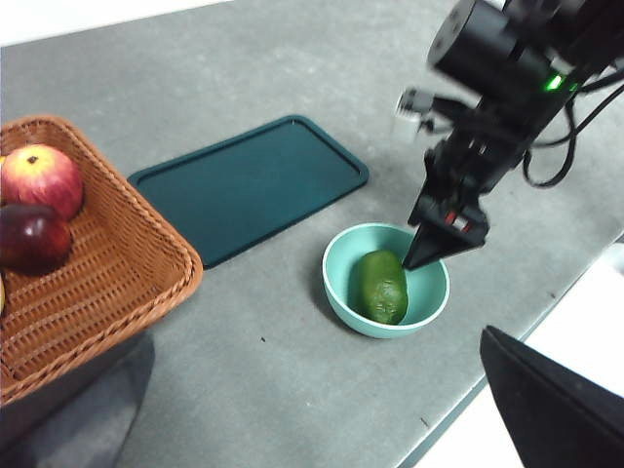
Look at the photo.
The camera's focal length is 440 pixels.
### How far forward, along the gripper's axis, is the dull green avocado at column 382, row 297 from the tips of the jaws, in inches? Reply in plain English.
Projected onto the approach axis, the distance from the fingertips to the dull green avocado at column 382, row 297 comes to 10 inches.

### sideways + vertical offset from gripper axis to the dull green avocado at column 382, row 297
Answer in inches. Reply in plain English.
In the gripper frame, pointing the fingers straight at the dull green avocado at column 382, row 297 calls for a shift of 2 inches right and 5 inches down.

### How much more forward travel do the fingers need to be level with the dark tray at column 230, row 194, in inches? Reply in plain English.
Depth-wise, along the approach, the dark tray at column 230, row 194 lies in front of the fingers by 16 inches.

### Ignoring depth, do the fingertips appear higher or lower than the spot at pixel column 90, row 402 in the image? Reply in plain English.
The fingertips are higher in the image.

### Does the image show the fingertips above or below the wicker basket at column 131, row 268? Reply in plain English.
The fingertips appear below the wicker basket at column 131, row 268 in the image.

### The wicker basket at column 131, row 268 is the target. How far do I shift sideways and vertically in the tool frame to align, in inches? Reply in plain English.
Aligning the claw with the wicker basket at column 131, row 268 in the tool frame takes 7 inches left and 4 inches down.

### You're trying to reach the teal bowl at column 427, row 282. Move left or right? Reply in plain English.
Relative to my fingers, the teal bowl at column 427, row 282 is on my right.

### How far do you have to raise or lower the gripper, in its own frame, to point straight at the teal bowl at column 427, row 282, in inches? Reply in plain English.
In the gripper frame, the vertical correction needed to align with the teal bowl at column 427, row 282 is 5 inches down.

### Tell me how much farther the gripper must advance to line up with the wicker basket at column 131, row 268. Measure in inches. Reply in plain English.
The axial distance from the jaws to the wicker basket at column 131, row 268 is 11 inches.

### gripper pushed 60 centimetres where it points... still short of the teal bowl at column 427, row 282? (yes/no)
No

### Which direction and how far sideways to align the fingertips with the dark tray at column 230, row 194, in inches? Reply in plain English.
To line the gripper up with the dark tray at column 230, row 194, it needs to move 4 inches left.

